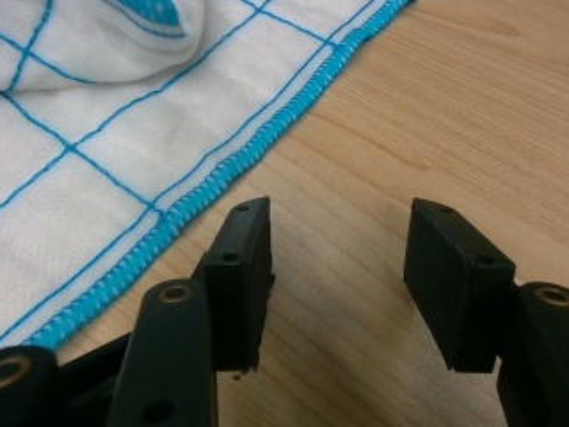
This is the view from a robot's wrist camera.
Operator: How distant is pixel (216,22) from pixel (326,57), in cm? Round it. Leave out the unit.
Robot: 5
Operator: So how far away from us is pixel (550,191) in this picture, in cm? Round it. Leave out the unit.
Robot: 13
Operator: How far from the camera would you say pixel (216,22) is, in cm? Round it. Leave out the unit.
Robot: 16
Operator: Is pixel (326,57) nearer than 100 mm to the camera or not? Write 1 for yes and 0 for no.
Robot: 0
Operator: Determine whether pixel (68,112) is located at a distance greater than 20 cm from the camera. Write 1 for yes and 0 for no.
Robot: 0
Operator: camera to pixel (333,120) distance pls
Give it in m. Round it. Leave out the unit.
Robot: 0.14
